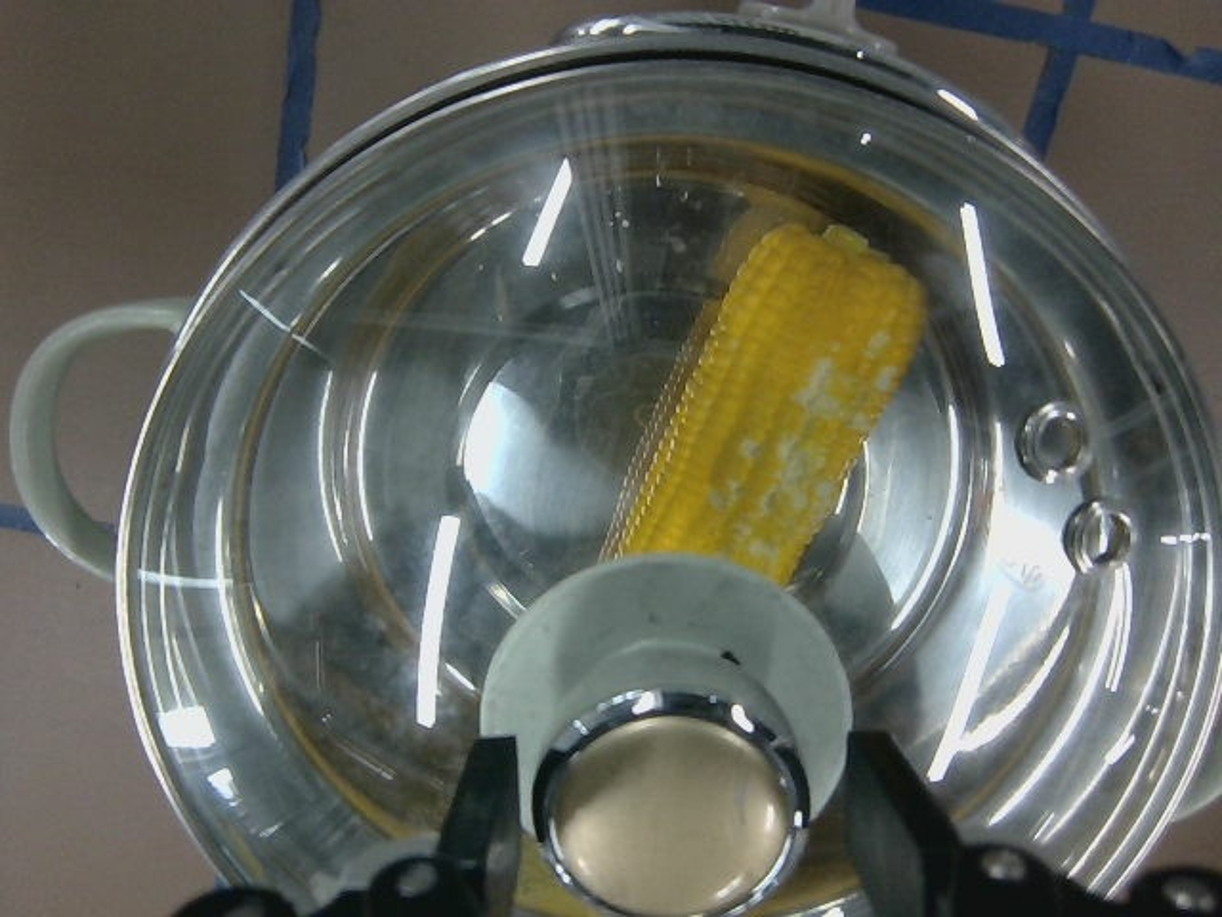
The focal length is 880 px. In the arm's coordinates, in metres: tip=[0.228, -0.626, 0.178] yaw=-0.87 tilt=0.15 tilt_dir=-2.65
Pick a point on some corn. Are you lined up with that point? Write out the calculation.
Corn: at (795, 442)
Going straight down, the gripper lands at: (682, 784)
Offset right in the image ~ 0.032 m
Offset up in the image ~ 0.045 m
Image right, in the arm's axes = (cos(yaw), sin(yaw)) = (cos(-0.87), sin(-0.87)) = (0.645, -0.764)
Image up, in the arm's axes = (-sin(yaw), cos(yaw)) = (0.764, 0.645)
Move = offset right * image right + offset up * image up = 0.032 * (0.645, -0.764) + 0.045 * (0.764, 0.645) = (0.055, 0.005) m
New position = tip + move = (0.228, -0.626) + (0.055, 0.005) = (0.283, -0.621) m
Length of the move = sqrt(0.055**2 + 0.005**2) = 0.055 m
Lined up (within 0.02 m)? 0.055 >= 0.02, so no
